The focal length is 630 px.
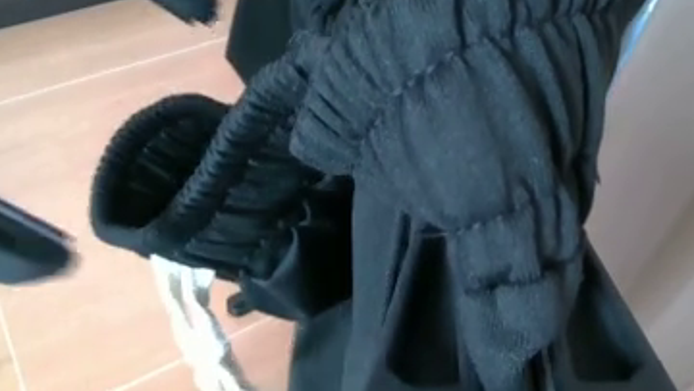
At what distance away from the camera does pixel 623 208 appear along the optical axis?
733 millimetres

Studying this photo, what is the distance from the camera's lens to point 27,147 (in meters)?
1.556

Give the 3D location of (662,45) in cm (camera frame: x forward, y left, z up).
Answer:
(56.7, -30.7, 14.7)

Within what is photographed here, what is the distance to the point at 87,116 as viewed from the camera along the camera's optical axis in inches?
64.09

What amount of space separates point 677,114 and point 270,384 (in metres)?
0.901

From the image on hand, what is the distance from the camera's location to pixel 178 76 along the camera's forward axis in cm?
173.7

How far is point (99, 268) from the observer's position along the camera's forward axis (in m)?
1.366

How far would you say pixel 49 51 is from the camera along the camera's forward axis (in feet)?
5.794

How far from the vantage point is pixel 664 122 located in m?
0.618

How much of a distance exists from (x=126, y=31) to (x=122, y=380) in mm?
1020

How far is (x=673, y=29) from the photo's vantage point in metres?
0.549

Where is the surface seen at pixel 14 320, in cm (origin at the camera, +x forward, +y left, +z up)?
(128.8, 63.1, -24.3)

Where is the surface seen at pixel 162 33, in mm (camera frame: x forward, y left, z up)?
(1837, 501, 450)

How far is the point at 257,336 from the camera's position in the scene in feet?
4.234

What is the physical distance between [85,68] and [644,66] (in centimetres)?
150.9
